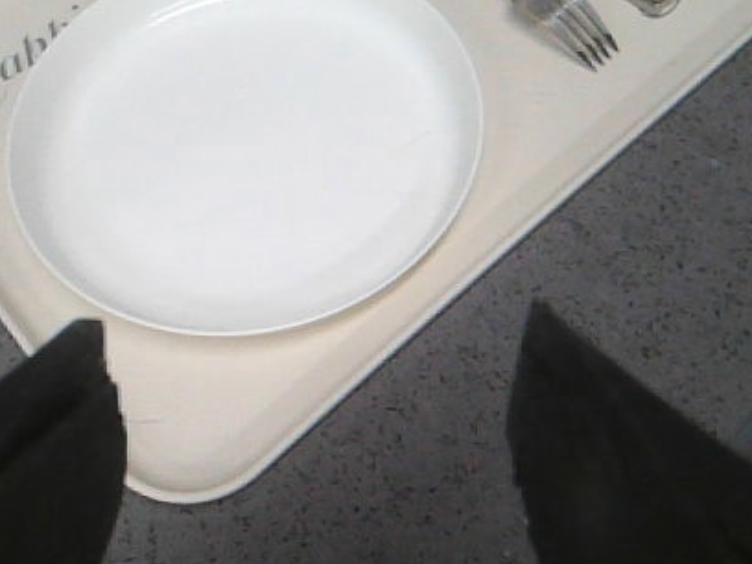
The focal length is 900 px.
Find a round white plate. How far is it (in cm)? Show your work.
Position in the image: (246, 137)
Edges: (10, 141), (480, 141)
Apparent size = 480 − 10 = 470 px
Physical size ≈ 18.1 cm
Depth = focal length × physical size / apparent size = 900 × 18.1 / 470 = 34.7 cm
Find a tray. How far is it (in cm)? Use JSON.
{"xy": [214, 408], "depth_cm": 30.6}
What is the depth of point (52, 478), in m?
0.090
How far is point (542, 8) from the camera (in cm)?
38.3
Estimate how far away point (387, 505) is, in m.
0.284
